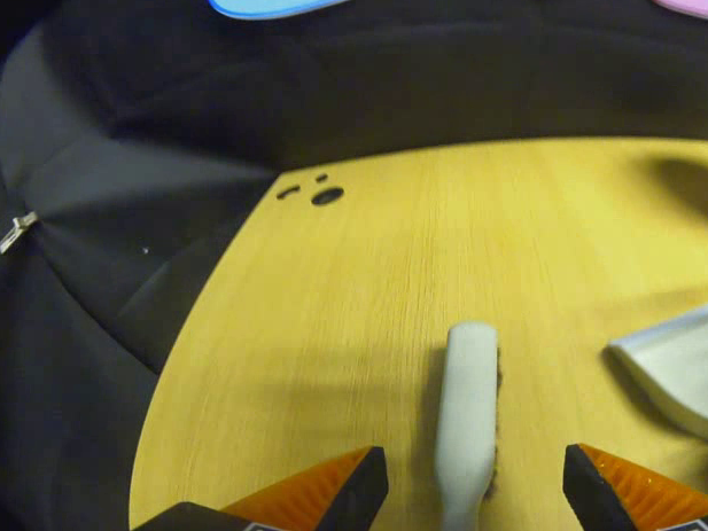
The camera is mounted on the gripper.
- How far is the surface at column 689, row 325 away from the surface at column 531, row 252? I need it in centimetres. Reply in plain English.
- That's roughly 17.2 cm.
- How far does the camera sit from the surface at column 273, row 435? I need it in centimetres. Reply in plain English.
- Its depth is about 24.6 cm.
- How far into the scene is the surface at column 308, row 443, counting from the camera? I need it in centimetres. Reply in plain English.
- 23.5 cm, roughly.
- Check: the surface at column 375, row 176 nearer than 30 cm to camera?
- no
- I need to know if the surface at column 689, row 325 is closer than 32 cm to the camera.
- yes
